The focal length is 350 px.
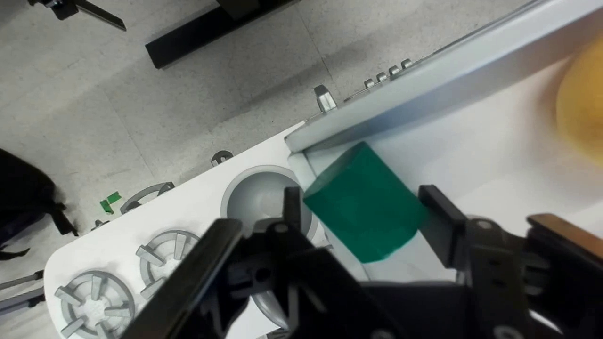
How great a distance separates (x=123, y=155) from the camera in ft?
3.43

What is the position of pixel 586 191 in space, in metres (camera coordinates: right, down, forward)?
(0.136, 0.010, 0.167)

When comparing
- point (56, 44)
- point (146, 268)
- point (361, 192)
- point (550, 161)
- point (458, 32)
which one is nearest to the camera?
point (361, 192)

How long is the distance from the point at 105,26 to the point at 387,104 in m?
1.12

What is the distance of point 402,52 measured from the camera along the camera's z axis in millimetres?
944

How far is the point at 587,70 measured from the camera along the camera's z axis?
13.2cm

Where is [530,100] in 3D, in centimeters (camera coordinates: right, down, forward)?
(10.5, -3.3, 16.1)

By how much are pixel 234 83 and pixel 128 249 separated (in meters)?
0.56

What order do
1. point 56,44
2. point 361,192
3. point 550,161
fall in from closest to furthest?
point 361,192, point 550,161, point 56,44

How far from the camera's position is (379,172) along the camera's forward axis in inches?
5.68

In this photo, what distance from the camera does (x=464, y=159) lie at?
6.65 inches

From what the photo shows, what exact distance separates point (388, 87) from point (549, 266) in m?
0.08

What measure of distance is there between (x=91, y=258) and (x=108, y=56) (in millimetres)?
658

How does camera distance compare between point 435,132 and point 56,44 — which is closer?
point 435,132

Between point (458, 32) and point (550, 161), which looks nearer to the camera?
point (550, 161)

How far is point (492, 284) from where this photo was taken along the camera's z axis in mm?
86

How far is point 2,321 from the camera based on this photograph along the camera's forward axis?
3.918 feet

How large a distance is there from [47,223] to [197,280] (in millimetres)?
1294

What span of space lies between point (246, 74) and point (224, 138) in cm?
19.4

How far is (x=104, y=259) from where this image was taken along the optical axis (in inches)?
23.98

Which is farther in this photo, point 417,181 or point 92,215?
point 92,215

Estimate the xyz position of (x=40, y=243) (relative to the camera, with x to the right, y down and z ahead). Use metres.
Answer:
(-0.851, 0.238, 1.122)

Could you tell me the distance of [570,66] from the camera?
15.5 centimetres
